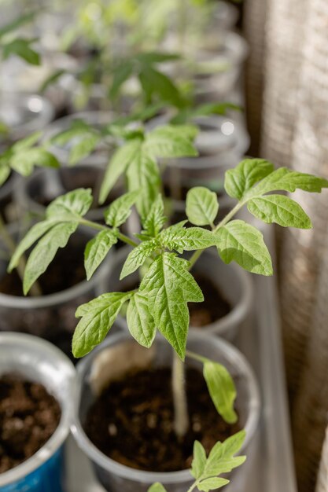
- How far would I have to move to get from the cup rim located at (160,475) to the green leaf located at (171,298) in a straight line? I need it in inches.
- 3.7 in
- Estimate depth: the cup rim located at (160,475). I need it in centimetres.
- 33.8 cm
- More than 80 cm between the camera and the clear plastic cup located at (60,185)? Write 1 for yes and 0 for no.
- 0
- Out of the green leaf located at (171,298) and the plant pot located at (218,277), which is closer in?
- the green leaf
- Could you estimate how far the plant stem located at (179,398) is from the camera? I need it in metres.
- 0.364 m
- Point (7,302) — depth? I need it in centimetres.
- 42.3 cm
